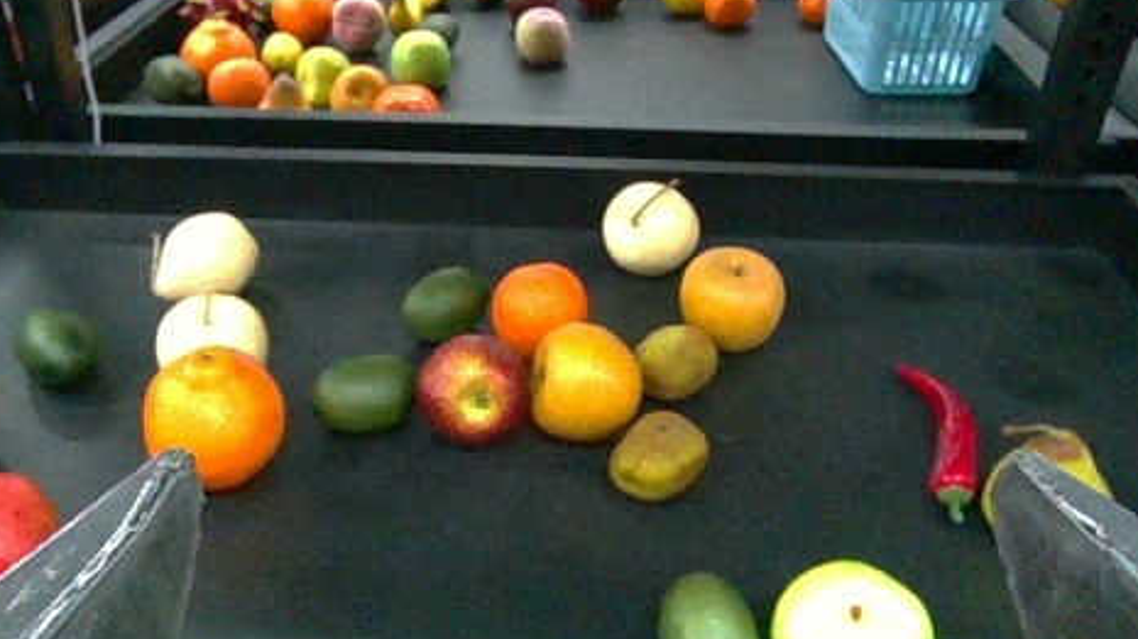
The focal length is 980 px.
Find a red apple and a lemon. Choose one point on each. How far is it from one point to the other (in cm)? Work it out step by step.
Red apple: pixel (473, 385), depth ≈ 69.0 cm
Lemon: pixel (581, 380), depth ≈ 69.3 cm
Gap across the image ≈ 7.6 cm
Depth gap = 69.3 - 69.0 = 0.3 cm
Straight-line distance = sqrt(gap across the image^2 + depth gap^2) = sqrt(7.6^2 + 0.3^2) = 7.6 cm
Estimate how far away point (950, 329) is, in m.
0.836
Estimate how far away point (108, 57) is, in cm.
131.7
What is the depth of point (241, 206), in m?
1.012
